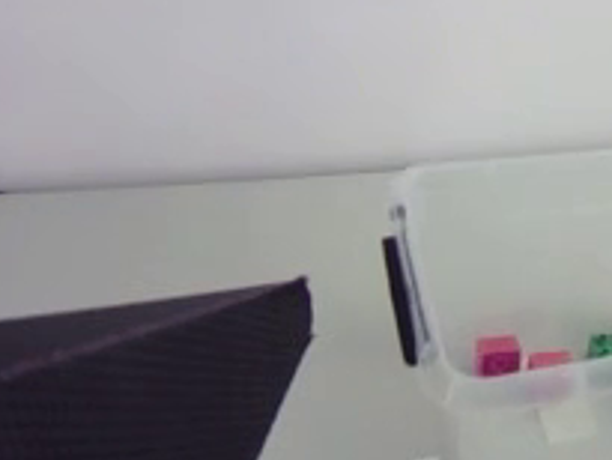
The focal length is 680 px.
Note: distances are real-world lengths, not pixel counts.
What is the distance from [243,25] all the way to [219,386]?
0.61 metres

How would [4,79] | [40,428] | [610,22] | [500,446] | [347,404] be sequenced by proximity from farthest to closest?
[4,79] > [610,22] > [347,404] > [500,446] > [40,428]

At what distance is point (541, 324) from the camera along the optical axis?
19.98 inches

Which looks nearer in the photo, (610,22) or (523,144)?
(610,22)

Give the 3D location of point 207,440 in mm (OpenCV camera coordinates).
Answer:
(-15, 29, 91)

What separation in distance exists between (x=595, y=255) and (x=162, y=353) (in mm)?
453

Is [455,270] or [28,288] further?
[28,288]

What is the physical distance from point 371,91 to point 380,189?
4.20 inches

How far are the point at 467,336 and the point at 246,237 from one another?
0.27 m

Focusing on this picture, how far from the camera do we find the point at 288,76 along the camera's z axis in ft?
2.29

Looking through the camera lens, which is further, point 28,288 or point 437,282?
point 28,288

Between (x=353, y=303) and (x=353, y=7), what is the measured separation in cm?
28.9

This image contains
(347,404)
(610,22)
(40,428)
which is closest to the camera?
(40,428)

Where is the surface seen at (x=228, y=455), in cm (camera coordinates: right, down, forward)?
(-1.3, 3.3, 9.6)

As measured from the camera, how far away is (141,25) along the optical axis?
66.6 centimetres

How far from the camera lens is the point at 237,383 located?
0.10 m

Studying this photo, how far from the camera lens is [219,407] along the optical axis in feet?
0.31

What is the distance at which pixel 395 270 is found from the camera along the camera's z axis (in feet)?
1.28

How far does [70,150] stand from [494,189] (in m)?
0.52

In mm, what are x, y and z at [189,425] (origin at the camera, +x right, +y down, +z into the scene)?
(-17, 26, 87)

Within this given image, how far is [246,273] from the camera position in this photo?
64.7 cm

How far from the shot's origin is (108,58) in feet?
2.26

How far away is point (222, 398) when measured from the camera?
0.311ft
